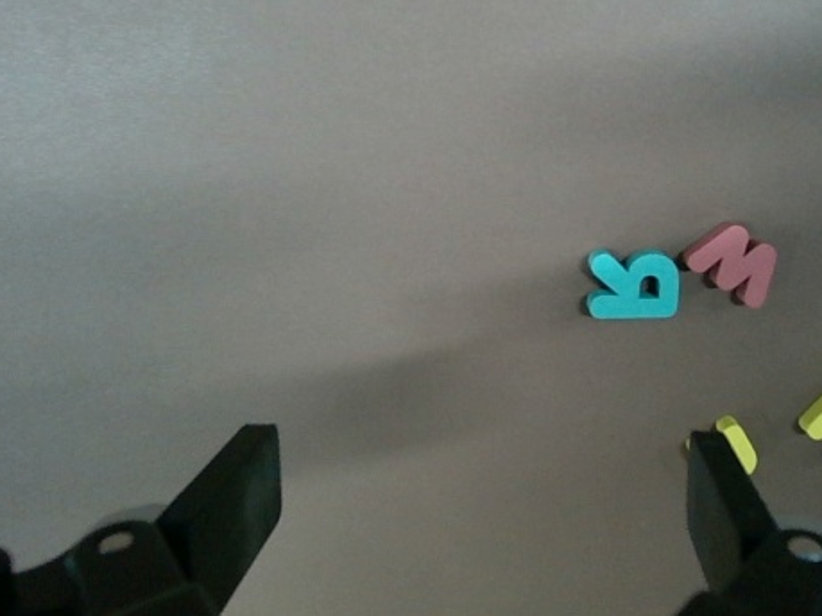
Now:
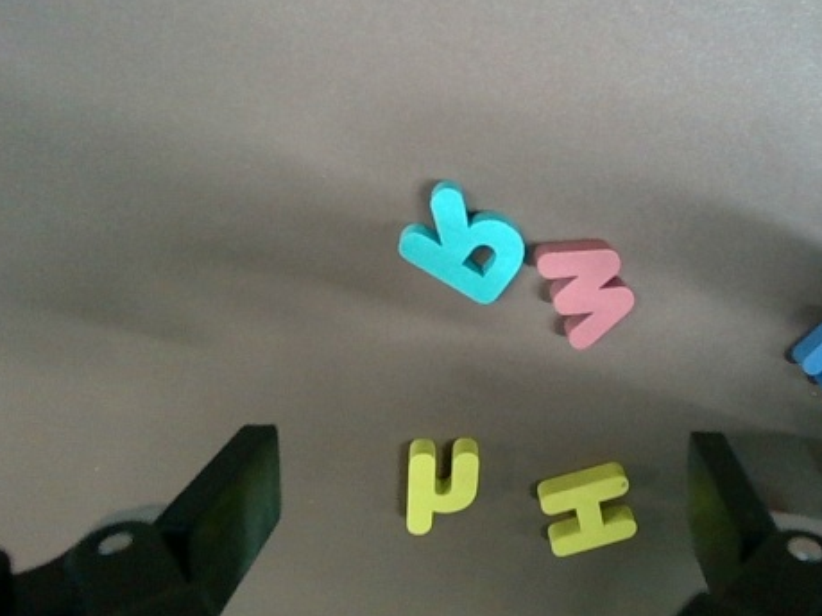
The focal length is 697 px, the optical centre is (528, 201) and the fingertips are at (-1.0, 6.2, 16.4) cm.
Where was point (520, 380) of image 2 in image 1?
[733, 353]
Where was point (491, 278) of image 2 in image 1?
[665, 295]
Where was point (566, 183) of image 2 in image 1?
[673, 200]
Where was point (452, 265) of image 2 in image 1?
[634, 303]
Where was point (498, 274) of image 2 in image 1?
[668, 290]
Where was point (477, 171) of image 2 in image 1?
[608, 231]
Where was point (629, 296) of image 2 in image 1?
[769, 248]
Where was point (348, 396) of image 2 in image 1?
[622, 434]
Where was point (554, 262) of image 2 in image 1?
[700, 258]
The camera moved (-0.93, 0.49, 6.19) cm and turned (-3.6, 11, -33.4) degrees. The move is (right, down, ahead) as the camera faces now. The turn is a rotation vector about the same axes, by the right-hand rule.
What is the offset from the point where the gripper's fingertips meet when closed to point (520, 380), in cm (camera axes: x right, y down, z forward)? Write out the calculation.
Match in image 1: (733, 353)
Lens distortion: small
Without the rotation = (733, 353) rotated by (3.6, -11, 33.4) degrees = (500, 354)
Shift in y = 354 - 380 = -26 px
Pixels from centre = 354 - 201 = 153 px
Depth = (focal length * move down - pixels from centre * move ahead) / shift = (697 * 0.49 - 153 * 6.19) / (-26) = (341.53 - 947.07) / (-26) = -605.54 / (-26) = 23.3 cm
Right of the camera = (x - centre x) * depth / focal length = (520 - 528) * 23.3 / 697 = -0.3 cm
Down from the camera = (y - centre y) * depth / focal length = (380 - 201) * 23.3 / 697 = 6.0 cm
Offset = (right, down, depth) - fingertips = (-0.3, 6.0, 23.3) - (-1.0, 6.2, 16.4) = (0.7, -0.2, 6.9) cm
Would closing now pinch that exact spot? no
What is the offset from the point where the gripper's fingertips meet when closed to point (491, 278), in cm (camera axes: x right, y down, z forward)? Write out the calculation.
Match in image 1: (665, 295)
Lens distortion: small
Without the rotation = (665, 295) rotated by (3.6, -11, 33.4) degrees = (476, 273)
Shift in x = 476 - 491 = -15 px
Pixels from centre = 476 - 528 = -52 px
Depth = (focal length * move right - pixels from centre * move ahead) / shift = (697 * (-0.93) - (-52) * 6.19) / (-15) = (-648.21 - (-321.88)) / (-15) = -326.33 / (-15) = 21.8 cm
Right of the camera = (x - centre x) * depth / focal length = (491 - 528) * 21.8 / 697 = -1.2 cm
Down from the camera = (y - centre y) * depth / focal length = (278 - 201) * 21.8 / 697 = 2.4 cm
Offset = (right, down, depth) - fingertips = (-1.2, 2.4, 21.8) - (-1.0, 6.2, 16.4) = (-0.2, -3.8, 5.4) cm
Would closing now pinch that exact spot? no
